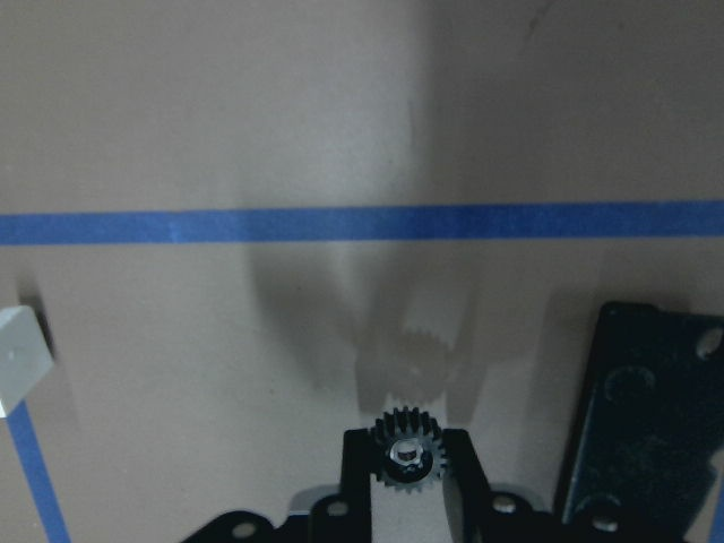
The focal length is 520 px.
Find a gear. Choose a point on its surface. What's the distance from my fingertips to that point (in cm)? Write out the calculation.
Where the fingertips would meet: at (405, 461), depth ≈ 16.0 cm
Gear: at (408, 436), depth ≈ 14.9 cm
Forward = object depth - fingertip depth = 14.9 - 16.0 = -1.1 cm
Right of the fingertips ≈ 0.0 cm
Down from the fingertips ≈ -1.1 cm
Total distance = √(forward² + right² + down²) = √((-1.1)² + 0.0² + (-1.1)²) = 1.6 cm
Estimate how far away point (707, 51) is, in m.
0.121
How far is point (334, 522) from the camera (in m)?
0.108
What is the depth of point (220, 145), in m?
0.141
